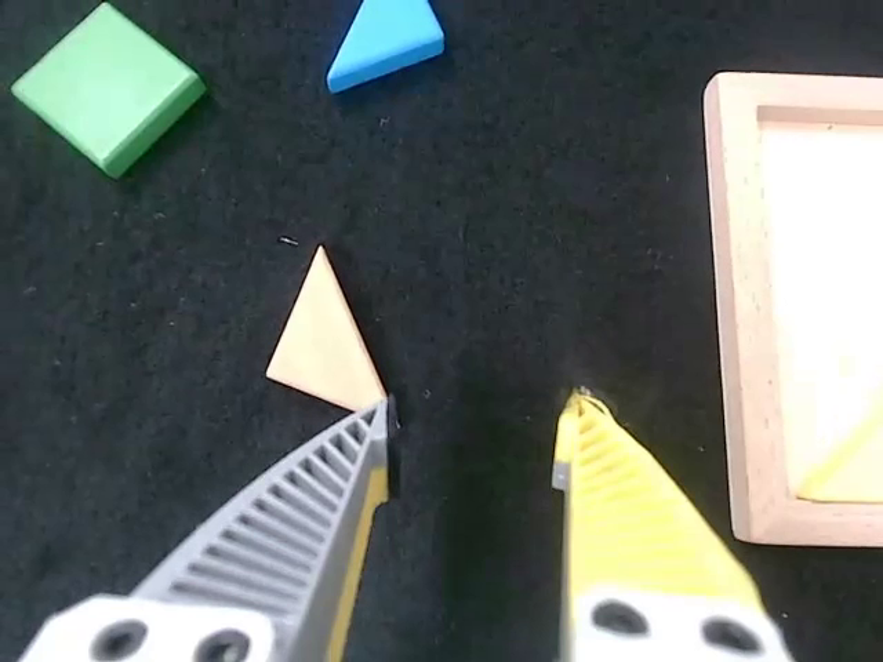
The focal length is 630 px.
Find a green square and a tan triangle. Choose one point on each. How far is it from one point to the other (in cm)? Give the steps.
Green square: pixel (108, 88), depth ≈ 16.2 cm
Tan triangle: pixel (320, 359), depth ≈ 15.0 cm
Offset across the image ≈ 8.9 cm
Depth offset = 16.2 - 15.0 = 1.2 cm
Straight-line distance = √(offset across the image² + depth offset²) = √(8.9² + 1.2²) = 9.0 cm
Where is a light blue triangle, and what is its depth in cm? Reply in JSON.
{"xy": [393, 35], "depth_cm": 17.0}
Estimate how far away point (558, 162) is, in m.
0.169
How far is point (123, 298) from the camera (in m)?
0.160
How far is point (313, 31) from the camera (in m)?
0.176
